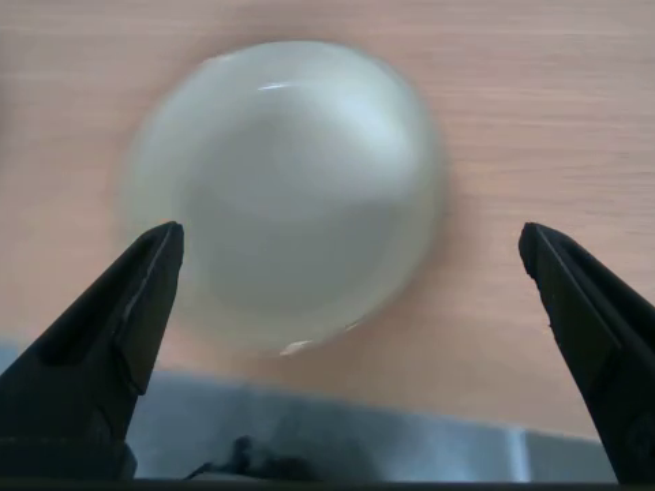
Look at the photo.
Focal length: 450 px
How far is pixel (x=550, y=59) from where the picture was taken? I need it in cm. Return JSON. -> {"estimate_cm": 21.4}
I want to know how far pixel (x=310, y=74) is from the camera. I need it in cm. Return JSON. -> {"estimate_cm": 22.6}
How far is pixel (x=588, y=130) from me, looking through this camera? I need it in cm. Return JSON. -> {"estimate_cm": 19.8}
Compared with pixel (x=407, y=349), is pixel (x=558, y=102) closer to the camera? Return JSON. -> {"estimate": false}
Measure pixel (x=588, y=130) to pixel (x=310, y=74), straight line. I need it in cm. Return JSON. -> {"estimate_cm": 13.3}
